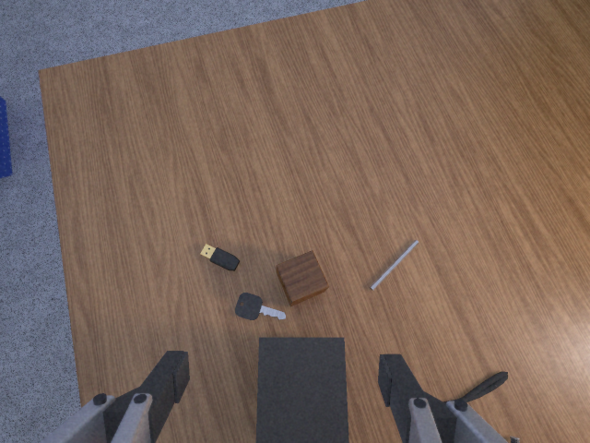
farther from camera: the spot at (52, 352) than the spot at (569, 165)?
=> yes
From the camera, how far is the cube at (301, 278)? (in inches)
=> I'd estimate 12.6 inches.
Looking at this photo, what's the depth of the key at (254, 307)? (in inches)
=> Around 13.5 inches.
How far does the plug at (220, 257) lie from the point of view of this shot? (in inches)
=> Looks like 13.9 inches.
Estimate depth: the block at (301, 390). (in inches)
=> It's roughly 9.6 inches from the lens.
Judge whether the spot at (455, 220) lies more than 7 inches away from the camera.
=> yes
